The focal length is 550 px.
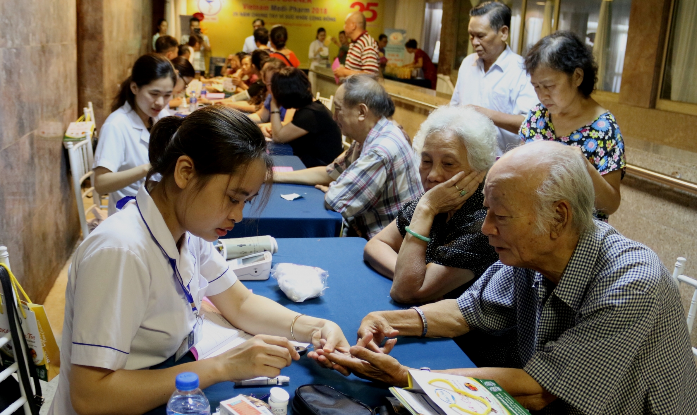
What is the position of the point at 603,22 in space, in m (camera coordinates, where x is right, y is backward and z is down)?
(3.31, -7.17, -2.41)

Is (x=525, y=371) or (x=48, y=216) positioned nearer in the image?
(x=525, y=371)

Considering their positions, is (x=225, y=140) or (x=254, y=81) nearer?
(x=225, y=140)

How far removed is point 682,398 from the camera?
129 cm

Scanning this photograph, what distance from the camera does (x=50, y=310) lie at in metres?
3.26

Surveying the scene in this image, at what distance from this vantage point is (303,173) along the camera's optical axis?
3.54 m

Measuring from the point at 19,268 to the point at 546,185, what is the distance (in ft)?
8.87

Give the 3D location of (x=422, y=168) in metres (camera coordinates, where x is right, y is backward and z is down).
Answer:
(0.29, -2.18, -0.15)

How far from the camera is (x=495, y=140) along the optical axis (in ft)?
6.99

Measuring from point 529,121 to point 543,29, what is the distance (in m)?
6.53

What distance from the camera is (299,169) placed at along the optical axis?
12.6 feet

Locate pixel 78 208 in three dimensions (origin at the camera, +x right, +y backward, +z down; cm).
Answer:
(-157, -321, 1)

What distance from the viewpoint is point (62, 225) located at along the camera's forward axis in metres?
3.88

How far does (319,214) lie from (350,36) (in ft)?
13.7

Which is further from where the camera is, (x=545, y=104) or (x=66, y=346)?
(x=545, y=104)

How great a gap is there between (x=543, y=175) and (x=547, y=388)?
0.50 meters

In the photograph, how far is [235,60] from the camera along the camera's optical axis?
1016cm

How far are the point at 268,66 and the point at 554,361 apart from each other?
5099mm

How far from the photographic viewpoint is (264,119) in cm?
611

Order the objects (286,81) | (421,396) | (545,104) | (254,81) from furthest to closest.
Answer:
(254,81), (286,81), (545,104), (421,396)

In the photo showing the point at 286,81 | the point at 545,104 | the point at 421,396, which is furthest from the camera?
the point at 286,81

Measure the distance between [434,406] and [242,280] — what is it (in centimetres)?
98

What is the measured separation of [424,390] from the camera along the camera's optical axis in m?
1.16
